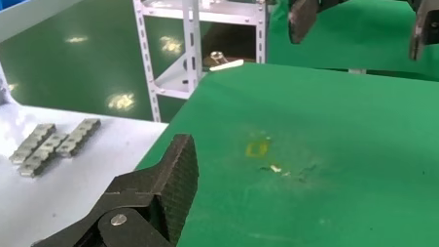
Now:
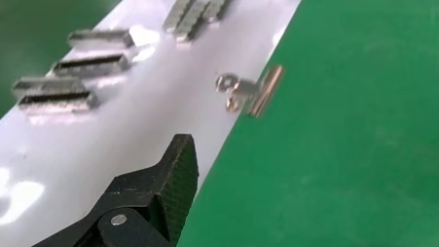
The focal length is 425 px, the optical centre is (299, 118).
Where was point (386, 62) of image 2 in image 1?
[194, 238]
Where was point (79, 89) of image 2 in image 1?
out of view
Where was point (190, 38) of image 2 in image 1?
[36, 174]
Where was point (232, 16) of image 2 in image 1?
[87, 153]
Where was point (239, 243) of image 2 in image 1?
out of view
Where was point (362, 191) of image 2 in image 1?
out of view
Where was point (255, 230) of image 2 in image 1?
out of view
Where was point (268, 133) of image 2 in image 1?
out of view
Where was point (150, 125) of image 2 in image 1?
out of view
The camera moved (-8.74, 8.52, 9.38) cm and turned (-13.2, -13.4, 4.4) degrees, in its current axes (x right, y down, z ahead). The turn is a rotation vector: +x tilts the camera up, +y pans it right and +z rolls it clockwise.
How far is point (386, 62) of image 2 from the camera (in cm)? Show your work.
Same point in image 1: (194, 238)
Lens distortion: small
Corrected for the turn = (194, 238) rotated by (13.2, 13.4, -4.4) degrees = (303, 138)
Parallax in x = 303 - 386 = -83 px
Pixels from centre = 303 - 299 = 4 px
Depth = (focal length × move right - pixels from centre × move ahead) / parallax = (425 × (-8.74) - 4 × 9.38) / (-83) = (-3714.5 - 37.52) / (-83) = -3752.02 / (-83) = 45.2 cm
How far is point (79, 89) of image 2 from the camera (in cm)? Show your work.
Same point in image 1: out of view, so can't triangulate
Depth ≈ 67.1 cm
